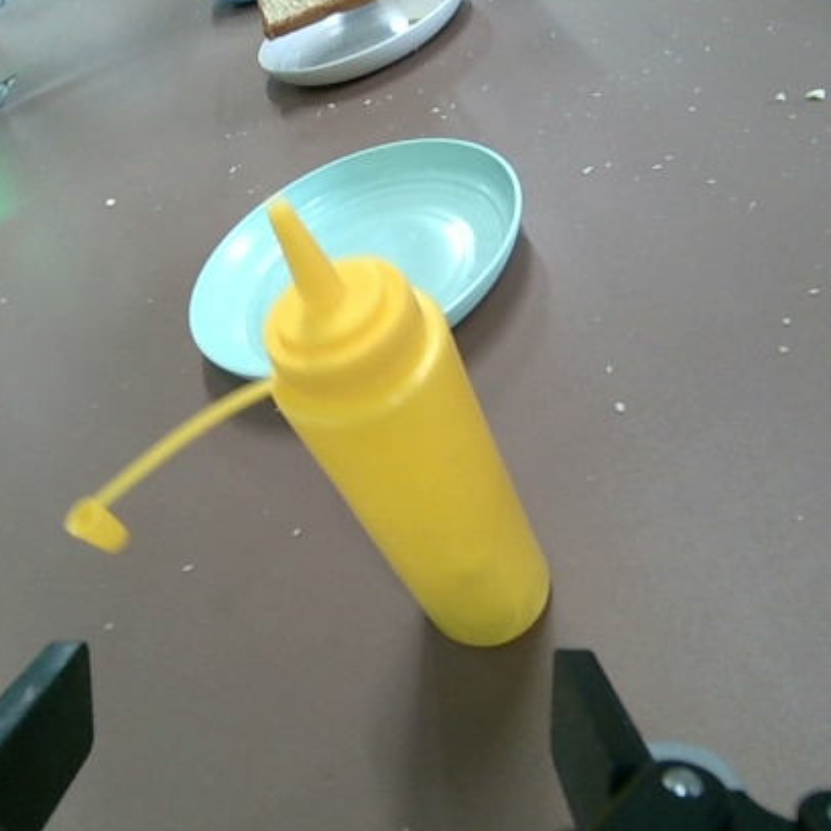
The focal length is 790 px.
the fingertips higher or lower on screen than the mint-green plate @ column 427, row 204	lower
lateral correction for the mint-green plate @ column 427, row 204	right
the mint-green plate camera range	47.3 centimetres
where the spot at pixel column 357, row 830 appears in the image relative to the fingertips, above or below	below
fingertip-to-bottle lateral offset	0.9 centimetres to the right
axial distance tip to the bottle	2.3 centimetres
